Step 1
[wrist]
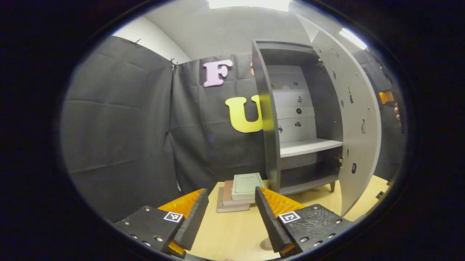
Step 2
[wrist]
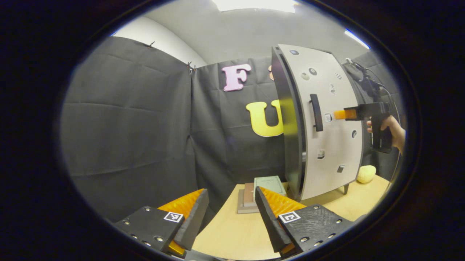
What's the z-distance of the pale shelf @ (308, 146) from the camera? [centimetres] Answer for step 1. 47.5 cm
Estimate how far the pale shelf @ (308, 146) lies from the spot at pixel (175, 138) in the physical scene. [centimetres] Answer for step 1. 99.0 cm
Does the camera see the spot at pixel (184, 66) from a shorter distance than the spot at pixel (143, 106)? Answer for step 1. No
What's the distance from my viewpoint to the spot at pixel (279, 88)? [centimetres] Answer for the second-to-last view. 73.3 cm
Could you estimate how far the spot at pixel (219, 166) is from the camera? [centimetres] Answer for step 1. 94.1 cm
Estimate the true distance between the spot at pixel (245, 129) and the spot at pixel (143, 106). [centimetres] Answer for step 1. 83.0 cm
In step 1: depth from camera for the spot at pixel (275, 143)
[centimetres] 44.7 cm
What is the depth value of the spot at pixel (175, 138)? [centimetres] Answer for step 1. 94.0 cm
